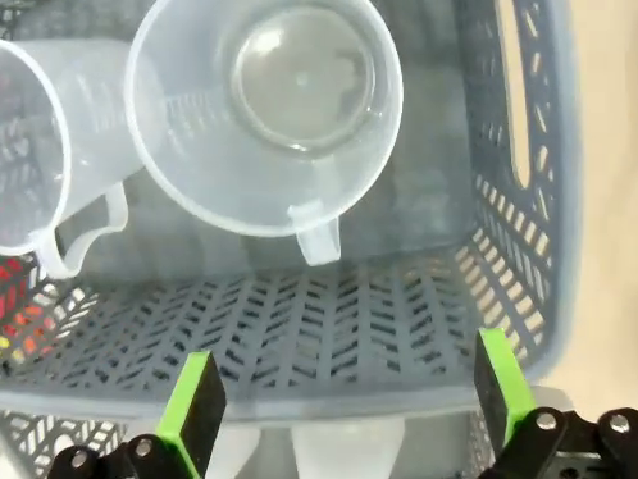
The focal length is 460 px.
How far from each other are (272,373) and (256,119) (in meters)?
0.14

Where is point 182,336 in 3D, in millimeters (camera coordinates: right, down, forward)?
(-73, 52, 239)

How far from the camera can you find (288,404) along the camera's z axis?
0.596 ft

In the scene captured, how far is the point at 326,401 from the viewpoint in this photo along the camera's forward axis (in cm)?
18.0

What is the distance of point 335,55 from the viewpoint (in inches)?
9.56

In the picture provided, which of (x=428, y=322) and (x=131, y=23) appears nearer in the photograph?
(x=428, y=322)

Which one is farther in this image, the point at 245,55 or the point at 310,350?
the point at 245,55

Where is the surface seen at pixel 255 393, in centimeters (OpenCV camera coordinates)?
(-2.6, 6.6, 18.9)

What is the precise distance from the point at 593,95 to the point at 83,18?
1.047 ft

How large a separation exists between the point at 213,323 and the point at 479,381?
6.17 inches

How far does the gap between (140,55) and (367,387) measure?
152 millimetres

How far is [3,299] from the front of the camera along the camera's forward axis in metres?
0.24

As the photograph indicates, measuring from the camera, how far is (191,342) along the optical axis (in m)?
0.23

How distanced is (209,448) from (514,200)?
15.9cm

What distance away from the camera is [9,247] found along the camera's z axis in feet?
0.58

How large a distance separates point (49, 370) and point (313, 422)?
0.15 meters

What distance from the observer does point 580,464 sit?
0.08 meters

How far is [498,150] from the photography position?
21.0 centimetres

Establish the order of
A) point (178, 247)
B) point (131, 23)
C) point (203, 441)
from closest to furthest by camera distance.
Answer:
1. point (203, 441)
2. point (131, 23)
3. point (178, 247)

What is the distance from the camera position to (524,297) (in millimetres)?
192

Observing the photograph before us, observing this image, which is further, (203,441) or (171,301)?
(171,301)

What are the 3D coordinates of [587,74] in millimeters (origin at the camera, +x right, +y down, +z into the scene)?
(163, -97, 237)

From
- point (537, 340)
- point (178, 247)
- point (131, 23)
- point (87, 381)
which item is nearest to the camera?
point (537, 340)
